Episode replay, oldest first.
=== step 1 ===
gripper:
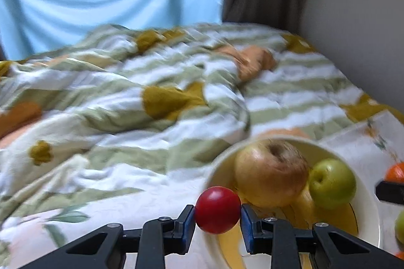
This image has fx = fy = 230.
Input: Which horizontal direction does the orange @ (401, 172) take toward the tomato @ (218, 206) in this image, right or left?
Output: left
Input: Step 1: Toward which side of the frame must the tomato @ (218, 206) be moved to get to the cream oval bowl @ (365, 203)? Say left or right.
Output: right
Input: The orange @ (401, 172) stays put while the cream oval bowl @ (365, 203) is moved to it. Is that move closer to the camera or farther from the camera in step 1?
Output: closer
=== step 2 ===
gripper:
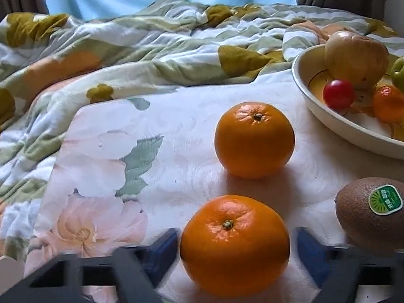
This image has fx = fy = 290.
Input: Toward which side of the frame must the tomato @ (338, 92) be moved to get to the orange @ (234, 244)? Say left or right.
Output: left
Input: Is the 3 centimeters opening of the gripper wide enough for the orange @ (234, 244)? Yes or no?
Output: no
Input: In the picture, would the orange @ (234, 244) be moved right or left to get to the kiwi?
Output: right
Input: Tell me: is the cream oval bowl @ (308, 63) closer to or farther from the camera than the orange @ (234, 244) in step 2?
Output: farther
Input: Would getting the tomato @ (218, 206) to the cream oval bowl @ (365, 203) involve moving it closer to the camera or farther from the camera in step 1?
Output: farther
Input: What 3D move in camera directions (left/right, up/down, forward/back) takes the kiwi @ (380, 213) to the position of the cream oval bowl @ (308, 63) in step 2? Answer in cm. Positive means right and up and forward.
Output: -0.3, 14.3, 14.9
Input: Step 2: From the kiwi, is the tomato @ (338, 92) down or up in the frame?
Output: up
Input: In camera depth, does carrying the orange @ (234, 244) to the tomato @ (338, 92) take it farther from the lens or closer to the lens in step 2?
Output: farther
